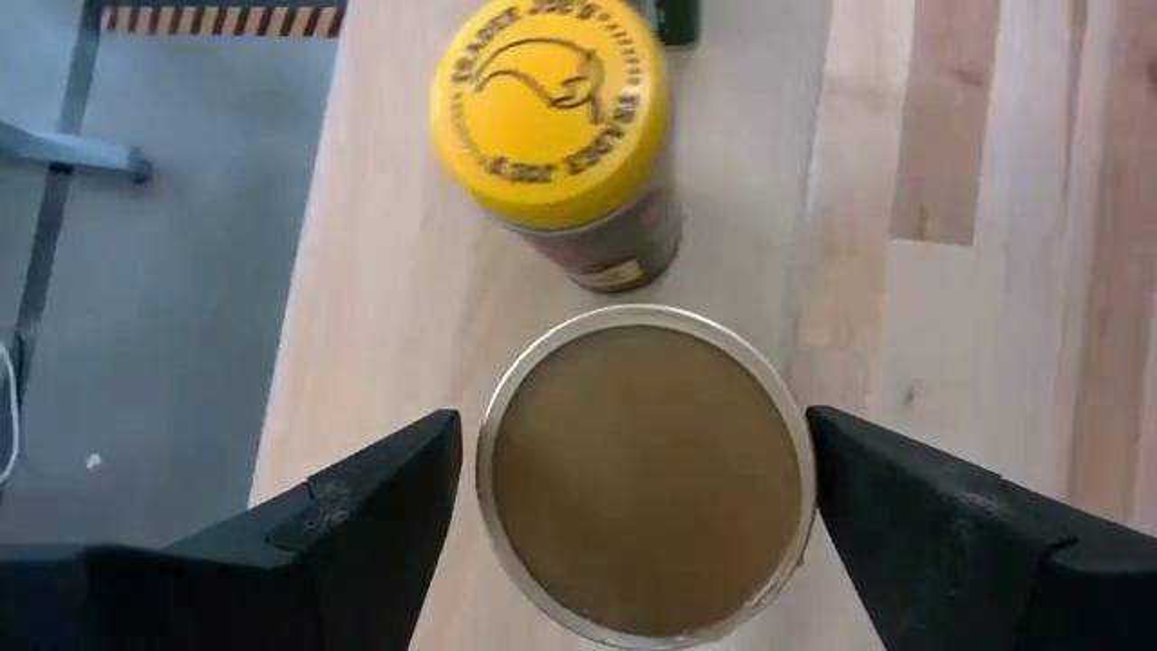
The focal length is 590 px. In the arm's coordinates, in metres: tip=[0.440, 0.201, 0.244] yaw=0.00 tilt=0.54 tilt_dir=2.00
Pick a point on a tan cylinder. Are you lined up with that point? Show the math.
Tan cylinder: pixel (642, 474)
Going straight down, the gripper lands at: (636, 432)
Error right in the picture ≈ 0.003 m
Error up in the picture ≈ -0.007 m
Picture right, in the arm's axes = (cos(yaw), sin(yaw)) = (cos(0.00), sin(0.00)) = (1.000, 0.000)
Picture up, in the arm's axes = (-sin(yaw), cos(yaw)) = (0.000, 1.000)
Move = error right · picture right + error up · picture up = 0.003 · (1.000, 0.000) + (-0.007) · (0.000, 1.000) = (0.003, -0.007) m
Goal = tip + move = (0.440, 0.201) + (0.003, -0.007) = (0.443, 0.194) m
Length of the move = √(0.003² + (-0.007)²) = 0.008 m
Lined up (within 0.02 m)? 0.008 < 0.02, so yes
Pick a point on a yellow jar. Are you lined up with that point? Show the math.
Yellow jar: pixel (552, 127)
Going straight down, the gripper lands at: (636, 432)
Error right in the picture ≈ -0.014 m
Error up in the picture ≈ 0.057 m
Picture right, in the arm's axes = (cos(yaw), sin(yaw)) = (cos(0.00), sin(0.00)) = (1.000, 0.000)
Picture up, in the arm's axes = (-sin(yaw), cos(yaw)) = (0.000, 1.000)
Move = error right · picture right + error up · picture up = -0.014 · (1.000, 0.000) + 0.057 · (0.000, 1.000) = (-0.014, 0.057) m
Goal = tip + move = (0.440, 0.201) + (-0.014, 0.057) = (0.426, 0.258) m
Length of the move = √((-0.014)² + 0.057²) = 0.059 m
Lined up (within 0.02 m)? 0.059 ≥ 0.02, so no
